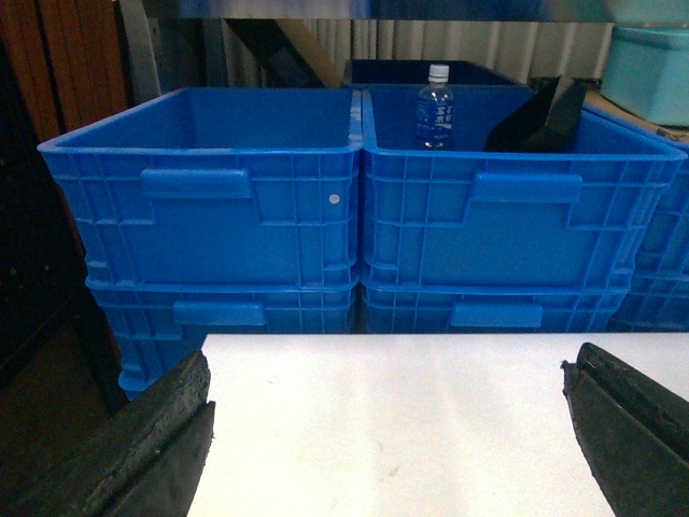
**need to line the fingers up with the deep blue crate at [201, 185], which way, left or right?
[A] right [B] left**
[B] left

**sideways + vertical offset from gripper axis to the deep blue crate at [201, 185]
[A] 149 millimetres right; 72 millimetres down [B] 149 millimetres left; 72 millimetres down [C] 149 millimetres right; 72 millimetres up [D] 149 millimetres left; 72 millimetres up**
[B] 149 millimetres left; 72 millimetres down

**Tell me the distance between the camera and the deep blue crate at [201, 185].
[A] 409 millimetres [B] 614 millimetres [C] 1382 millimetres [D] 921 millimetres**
[A] 409 millimetres

